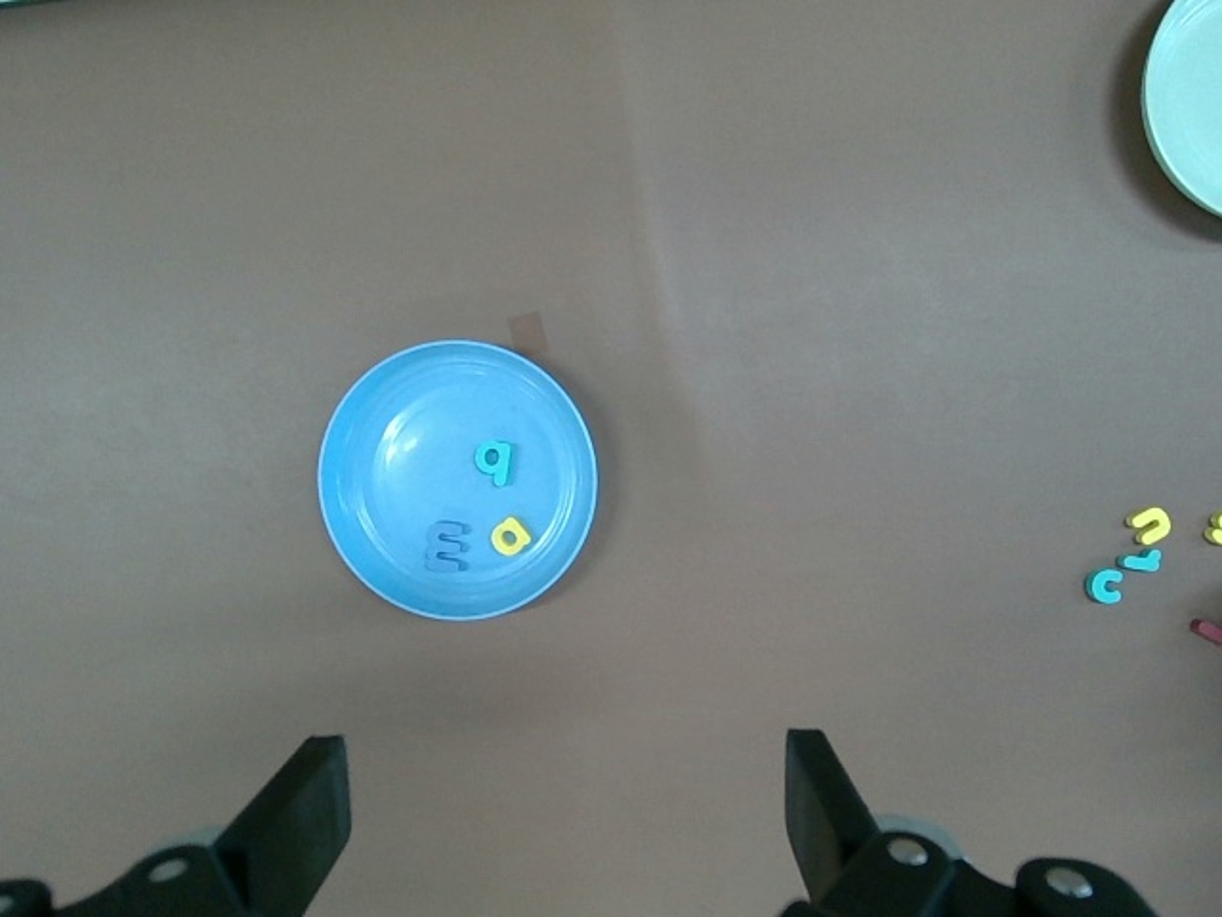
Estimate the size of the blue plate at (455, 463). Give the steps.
Real size: about 19.8 cm
Opposite edges: (458, 341), (458, 618)
Apparent size = 618 - 341 = 277 px
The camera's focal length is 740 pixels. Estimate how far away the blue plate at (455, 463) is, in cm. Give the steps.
Distance = focal length * real size / apparent size = 740 * 19.8 / 277 = 52.9 cm
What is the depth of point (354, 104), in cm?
53.6
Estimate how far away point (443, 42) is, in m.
0.533
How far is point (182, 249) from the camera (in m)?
0.545
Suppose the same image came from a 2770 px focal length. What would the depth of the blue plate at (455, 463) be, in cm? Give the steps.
Distance = focal length * real size / apparent size = 2770 * 19.8 / 277 = 198.0 cm
